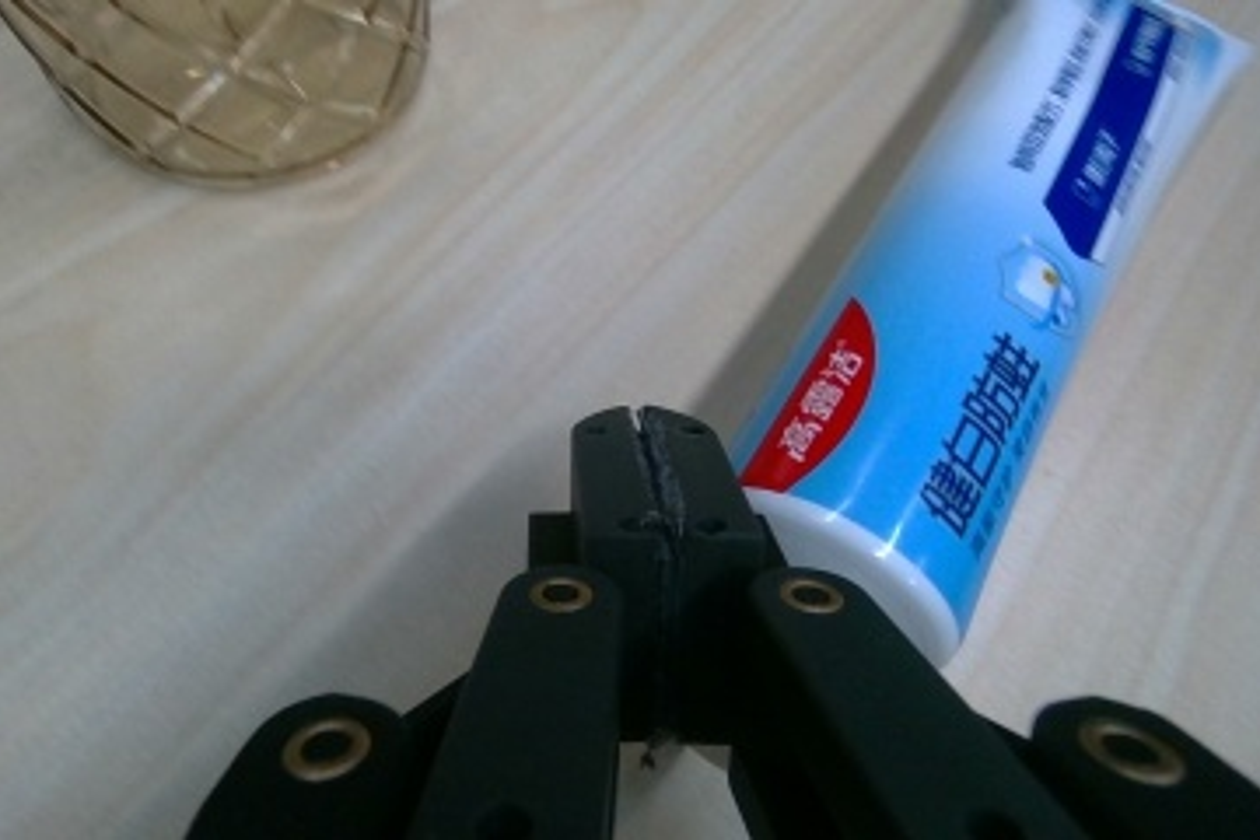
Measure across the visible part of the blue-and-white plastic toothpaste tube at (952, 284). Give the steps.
Real size ≈ 3.8 cm
Opposite edges: (864, 241), (1078, 346)
Size in pixels = √((1078 - 864)² + (346 - 241)²) = 238 px
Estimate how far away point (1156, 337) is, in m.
0.150
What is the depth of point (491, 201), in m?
0.147
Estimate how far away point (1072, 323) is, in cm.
12.2
